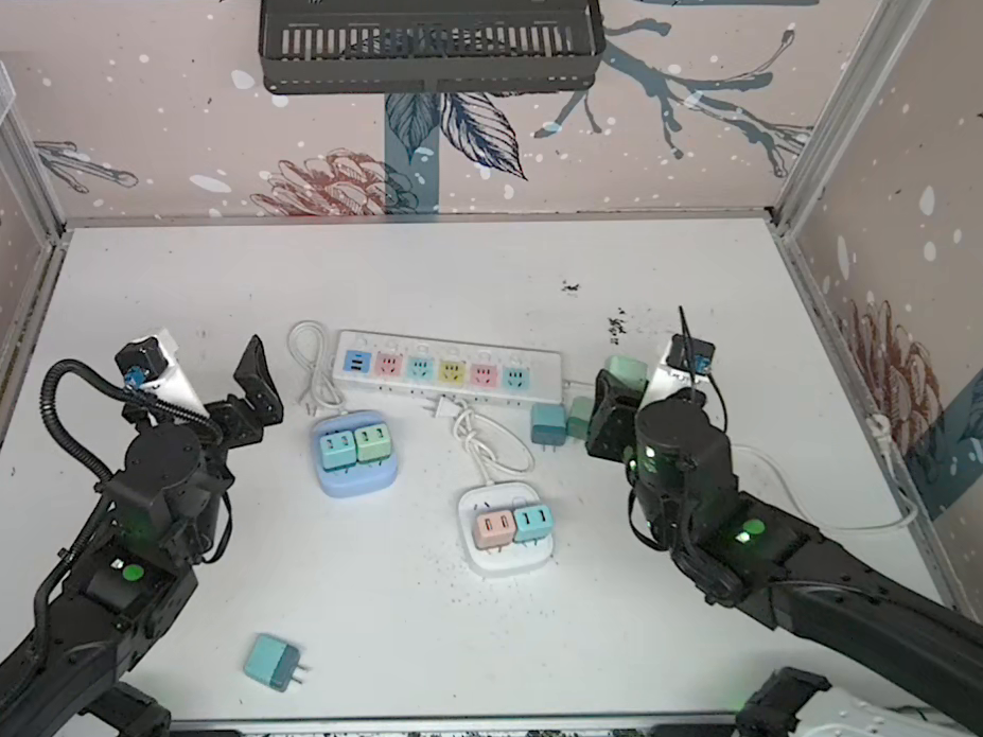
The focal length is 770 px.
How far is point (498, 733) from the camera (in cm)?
77.9
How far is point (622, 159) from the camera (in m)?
1.203
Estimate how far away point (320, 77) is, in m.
0.931
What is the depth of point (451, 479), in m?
0.950
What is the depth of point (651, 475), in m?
0.630
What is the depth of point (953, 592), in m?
0.912
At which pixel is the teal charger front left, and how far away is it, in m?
(337, 449), 0.893 m
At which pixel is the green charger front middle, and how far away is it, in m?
(369, 443), 0.903 m
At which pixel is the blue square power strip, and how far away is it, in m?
(373, 479), 0.931 m
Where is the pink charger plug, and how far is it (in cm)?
(493, 530), 83.0 cm
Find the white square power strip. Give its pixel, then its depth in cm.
(505, 525), 83.2 cm
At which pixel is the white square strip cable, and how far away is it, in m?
(492, 446), 0.967 m
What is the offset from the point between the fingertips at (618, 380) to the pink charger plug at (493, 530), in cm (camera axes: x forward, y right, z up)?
0.5, -13.3, -16.3
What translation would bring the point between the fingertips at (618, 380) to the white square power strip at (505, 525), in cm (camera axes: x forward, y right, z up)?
0.6, -12.1, -15.8
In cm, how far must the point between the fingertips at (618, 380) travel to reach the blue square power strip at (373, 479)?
31.3
